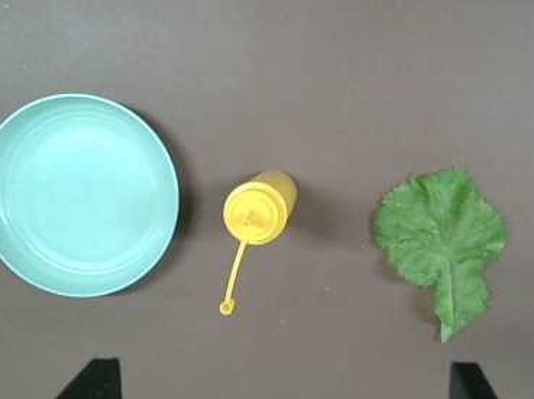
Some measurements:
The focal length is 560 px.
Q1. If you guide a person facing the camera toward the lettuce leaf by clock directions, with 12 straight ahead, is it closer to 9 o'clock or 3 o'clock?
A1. 9 o'clock

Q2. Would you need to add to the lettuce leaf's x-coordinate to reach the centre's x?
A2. no

